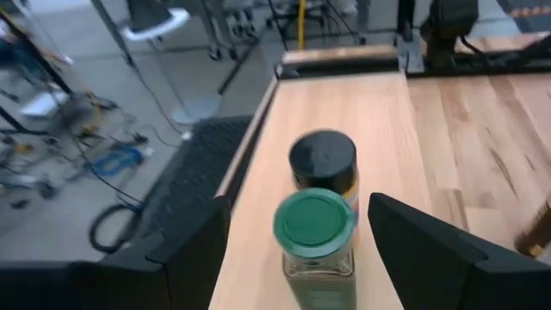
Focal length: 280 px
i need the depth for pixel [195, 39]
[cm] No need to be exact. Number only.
321
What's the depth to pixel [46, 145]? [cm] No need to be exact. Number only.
224
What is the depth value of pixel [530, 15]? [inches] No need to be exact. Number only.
82
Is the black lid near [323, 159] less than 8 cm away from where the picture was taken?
nope
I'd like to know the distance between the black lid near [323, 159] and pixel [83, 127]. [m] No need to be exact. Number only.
2.69
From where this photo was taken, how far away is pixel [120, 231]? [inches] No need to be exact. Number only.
57
